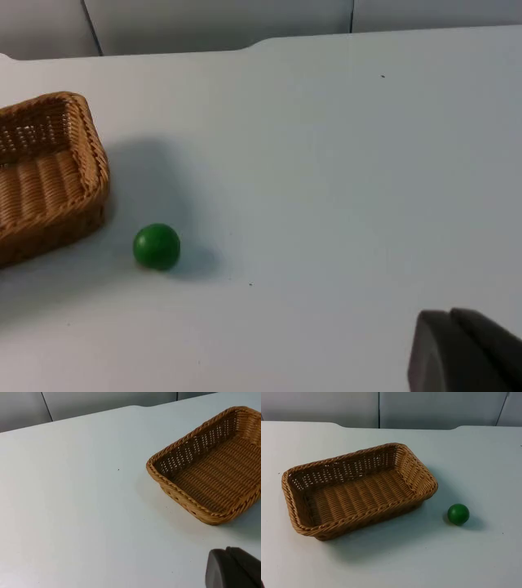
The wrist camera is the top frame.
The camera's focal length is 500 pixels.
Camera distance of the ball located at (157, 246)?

Around 45.7cm.

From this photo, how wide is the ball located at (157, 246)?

Around 4.4cm.

